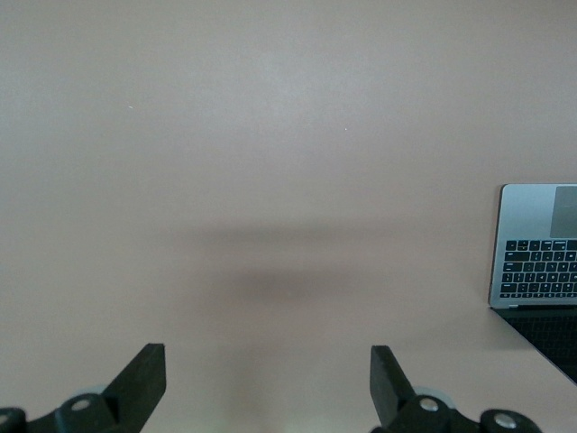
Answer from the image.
Prompt: how far away is point [411, 363] from the camera in this shot
1. 61.2 centimeters
2. 28.1 centimeters
3. 12.9 centimeters
Response: 1. 61.2 centimeters

Prompt: Tell me how far it is between point [58, 86] and point [14, 351].
1. 46.1 centimeters
2. 24.0 centimeters
Response: 1. 46.1 centimeters

Prompt: How far is point [411, 363] from point [499, 227]?
1. 13.1 centimeters
2. 27.4 centimeters
Response: 2. 27.4 centimeters

Prompt: Tell me the distance between point [553, 389] and point [214, 409].
1. 16.4 centimeters
2. 8.5 centimeters
3. 31.7 centimeters
4. 61.2 centimeters
Response: 4. 61.2 centimeters

